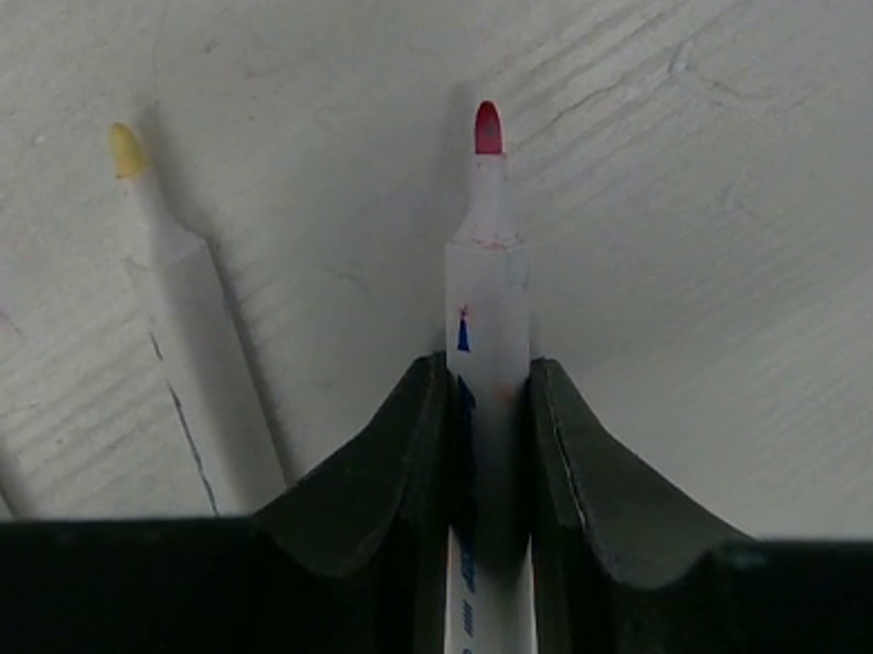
Distance from the claw tips to the yellow-tipped pen at (130, 159) is estimated at 6.4 cm.
